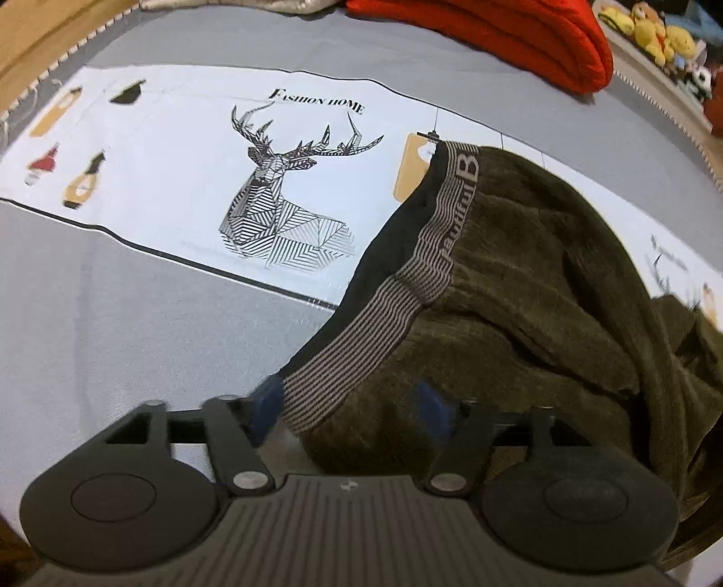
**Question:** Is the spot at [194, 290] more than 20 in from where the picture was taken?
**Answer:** no

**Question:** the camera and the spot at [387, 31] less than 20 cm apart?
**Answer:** no

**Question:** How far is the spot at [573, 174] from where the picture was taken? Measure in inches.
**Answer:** Looks like 15.1 in.

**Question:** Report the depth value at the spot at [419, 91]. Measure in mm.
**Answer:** Depth: 397 mm.

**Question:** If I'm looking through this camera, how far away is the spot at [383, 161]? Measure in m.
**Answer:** About 0.331 m.

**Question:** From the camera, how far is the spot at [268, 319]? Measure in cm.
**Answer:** The spot at [268, 319] sits about 25.4 cm away.

